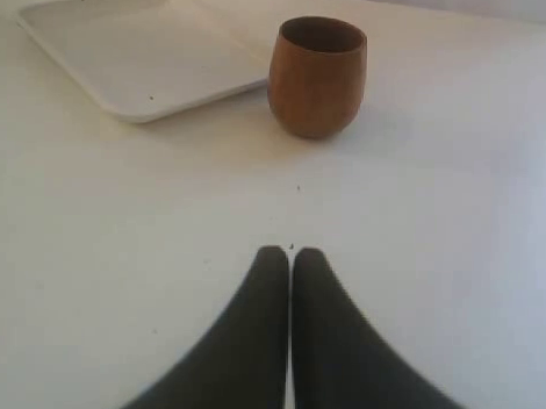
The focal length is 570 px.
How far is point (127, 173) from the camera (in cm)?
39.1
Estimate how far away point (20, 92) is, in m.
0.463
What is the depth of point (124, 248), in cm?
33.5
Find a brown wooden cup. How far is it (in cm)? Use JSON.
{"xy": [317, 66], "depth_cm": 39.7}
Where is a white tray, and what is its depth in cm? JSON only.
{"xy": [148, 50], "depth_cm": 54.1}
